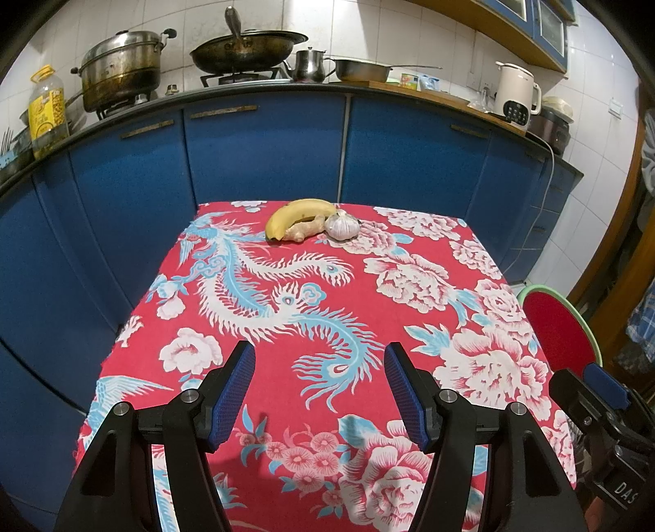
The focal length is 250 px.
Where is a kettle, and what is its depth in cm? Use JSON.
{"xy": [308, 71], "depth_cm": 67.0}
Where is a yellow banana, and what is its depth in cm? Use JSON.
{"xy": [301, 209], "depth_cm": 41.7}
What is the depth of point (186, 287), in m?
0.30
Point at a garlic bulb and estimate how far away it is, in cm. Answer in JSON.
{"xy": [342, 226], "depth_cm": 38.0}
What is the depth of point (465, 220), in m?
0.77
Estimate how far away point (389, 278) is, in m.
0.34
